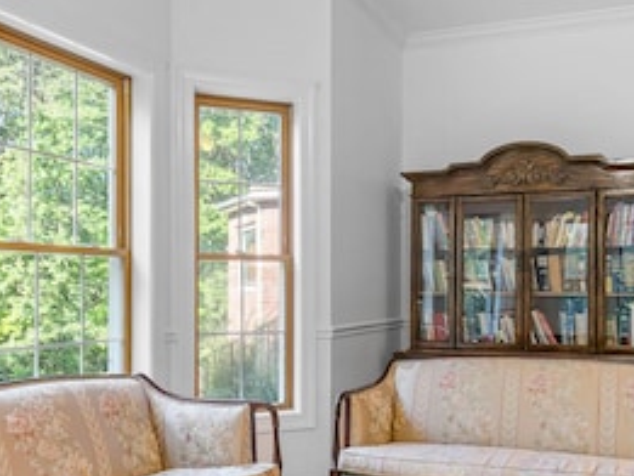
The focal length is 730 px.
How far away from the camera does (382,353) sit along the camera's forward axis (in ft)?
14.9

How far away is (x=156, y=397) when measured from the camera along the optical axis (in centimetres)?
299

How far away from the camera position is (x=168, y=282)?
11.7ft

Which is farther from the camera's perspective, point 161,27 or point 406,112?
point 406,112

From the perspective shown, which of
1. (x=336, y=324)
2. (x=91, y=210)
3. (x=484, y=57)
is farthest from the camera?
(x=484, y=57)

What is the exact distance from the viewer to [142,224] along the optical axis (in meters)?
3.47

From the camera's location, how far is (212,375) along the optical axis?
12.1ft

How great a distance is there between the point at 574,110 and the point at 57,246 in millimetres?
3112

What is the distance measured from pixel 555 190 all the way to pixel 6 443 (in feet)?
10.0

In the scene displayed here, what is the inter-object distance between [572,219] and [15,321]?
291cm

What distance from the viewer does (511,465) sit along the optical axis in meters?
2.85

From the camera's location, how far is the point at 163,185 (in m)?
3.55

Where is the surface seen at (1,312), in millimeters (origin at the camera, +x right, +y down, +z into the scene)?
(-1191, 290, 2839)

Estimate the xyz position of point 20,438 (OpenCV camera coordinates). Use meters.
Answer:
(-0.95, 0.65, 2.39)

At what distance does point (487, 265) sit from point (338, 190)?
1005 millimetres

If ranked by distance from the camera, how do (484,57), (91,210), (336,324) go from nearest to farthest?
1. (91,210)
2. (336,324)
3. (484,57)

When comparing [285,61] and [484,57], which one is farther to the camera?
[484,57]

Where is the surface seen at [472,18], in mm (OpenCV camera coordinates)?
(971, -1346, 4542)

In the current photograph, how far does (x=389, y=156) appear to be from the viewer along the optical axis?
470 centimetres

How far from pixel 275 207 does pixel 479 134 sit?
5.21 ft

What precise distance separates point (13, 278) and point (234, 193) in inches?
49.4

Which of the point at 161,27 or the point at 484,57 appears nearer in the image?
the point at 161,27

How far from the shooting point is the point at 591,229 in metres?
4.03
